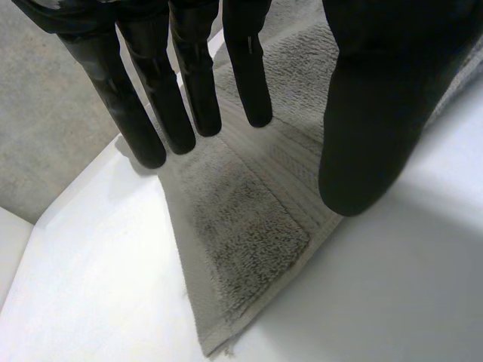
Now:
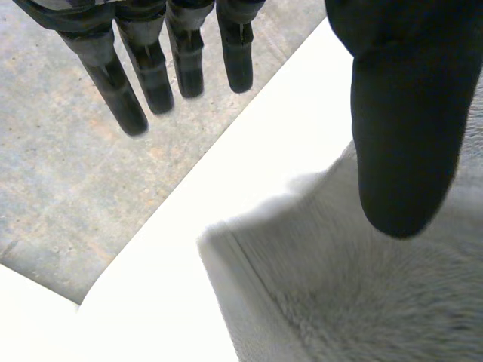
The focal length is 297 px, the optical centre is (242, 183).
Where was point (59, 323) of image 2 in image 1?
[18, 233]
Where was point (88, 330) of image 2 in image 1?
[42, 233]
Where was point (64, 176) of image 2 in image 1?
[20, 120]
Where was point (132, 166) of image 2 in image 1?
[79, 116]
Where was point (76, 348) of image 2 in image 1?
[33, 244]
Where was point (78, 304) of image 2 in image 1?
[33, 224]
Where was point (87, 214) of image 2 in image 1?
[40, 153]
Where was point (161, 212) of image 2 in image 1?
[102, 154]
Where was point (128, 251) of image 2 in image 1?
[75, 183]
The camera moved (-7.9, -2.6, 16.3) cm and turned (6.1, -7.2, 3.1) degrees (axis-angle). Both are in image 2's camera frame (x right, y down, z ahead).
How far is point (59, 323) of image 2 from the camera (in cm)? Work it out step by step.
In image 1: (18, 233)
Lens distortion: small
Corrected for the turn = (18, 233) rotated by (-6.1, 7.2, -3.1) degrees = (71, 271)
Disparity in y = 271 - 323 = -52 px
Pixels from centre = 271 - 183 = 88 px
Depth = (focal length × move down - pixels from centre × move ahead) / disparity = (297 × (-2.6) - 88 × 16.3) / (-52) = (-772.2 - 1434.4) / (-52) = -2206.6 / (-52) = 42.4 cm
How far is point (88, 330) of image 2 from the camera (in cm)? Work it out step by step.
In image 1: (42, 233)
Lens distortion: small
Corrected for the turn = (42, 233) rotated by (-6.1, 7.2, -3.1) degrees = (92, 271)
Disparity in y = 271 - 330 = -59 px
Pixels from centre = 271 - 183 = 88 px
Depth = (focal length × move down - pixels from centre × move ahead) / disparity = (297 × (-2.6) - 88 × 16.3) / (-59) = (-772.2 - 1434.4) / (-59) = -2206.6 / (-59) = 37.4 cm
